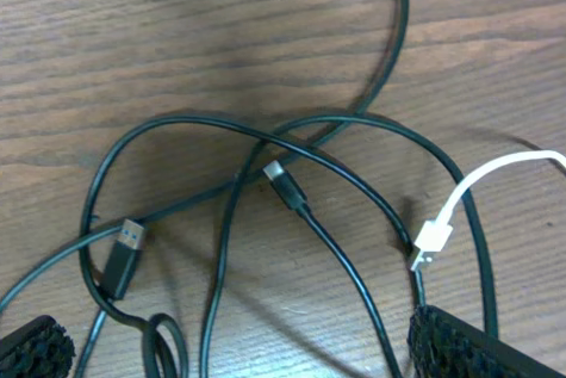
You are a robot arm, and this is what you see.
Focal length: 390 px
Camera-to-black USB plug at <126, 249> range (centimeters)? approx. 19 centimetres
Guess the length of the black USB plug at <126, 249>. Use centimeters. approx. 4 centimetres
